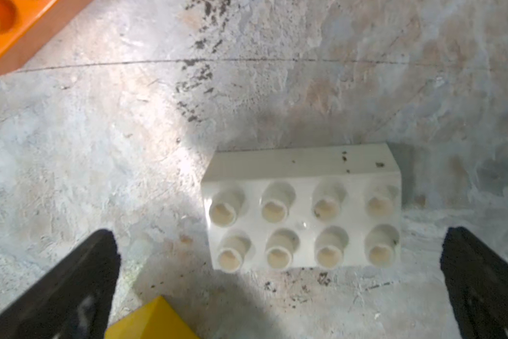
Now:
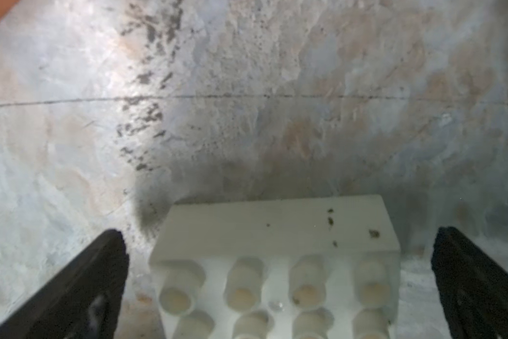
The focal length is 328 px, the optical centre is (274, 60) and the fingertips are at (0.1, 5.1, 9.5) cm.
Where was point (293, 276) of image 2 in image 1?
[315, 197]
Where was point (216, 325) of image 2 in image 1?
[252, 244]
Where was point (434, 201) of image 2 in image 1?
[432, 154]
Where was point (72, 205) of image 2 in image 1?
[135, 151]
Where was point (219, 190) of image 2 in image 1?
[254, 140]
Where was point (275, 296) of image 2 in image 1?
[300, 217]
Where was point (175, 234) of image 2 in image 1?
[220, 166]
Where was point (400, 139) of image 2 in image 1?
[402, 98]
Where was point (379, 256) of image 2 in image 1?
[384, 180]
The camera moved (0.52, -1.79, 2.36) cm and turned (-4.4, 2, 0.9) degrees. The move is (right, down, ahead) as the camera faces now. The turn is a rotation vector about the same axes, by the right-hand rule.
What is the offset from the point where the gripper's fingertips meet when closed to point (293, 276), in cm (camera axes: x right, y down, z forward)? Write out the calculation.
Same point in image 1: (315, 197)
Lens distortion: small
Without the rotation = (315, 197) rotated by (4.4, -2, -0.9) degrees = (304, 167)
Parallax in y = 167 − 276 = -109 px
Pixels from centre = 167 − 60 = 107 px
Depth = (focal length × move down − pixels from centre × move ahead) ÷ parallax = (328 × (-1.79) − 107 × 2.36) ÷ (-109) = (-587.12 − 252.52) ÷ (-109) = -839.64 ÷ (-109) = 7.7 cm
Right of the camera ≈ 0.4 cm
Down from the camera ≈ 4.7 cm
Offset = (right, down, depth) − fingertips = (0.4, 4.7, 7.7) − (0.1, 5.1, 9.5) = (0.3, -0.4, -1.8) cm
Between the fingers? maybe
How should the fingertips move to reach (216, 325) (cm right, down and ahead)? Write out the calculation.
Same point in image 1: (252, 244)
Lens distortion: small
Without the rotation = (252, 244) rotated by (4.4, -2, -0.9) degrees = (244, 213)
Parallax in y = 213 − 325 = -112 px
Pixels from centre = 213 − 60 = 153 px
Depth = (focal length × move down − pixels from centre × move ahead) ÷ parallax = (328 × (-1.79) − 153 × 2.36) ÷ (-112) = (-587.12 − 361.08) ÷ (-112) = -948.2 ÷ (-112) = 8.5 cm
Right of the camera ≈ -1.5 cm
Down from the camera ≈ 6.4 cm
Offset = (right, down, depth) − fingertips = (-1.5, 6.4, 8.5) − (0.1, 5.1, 9.5) = (-1.6, 1.3, -1.0) cm
Between the fingers? yes
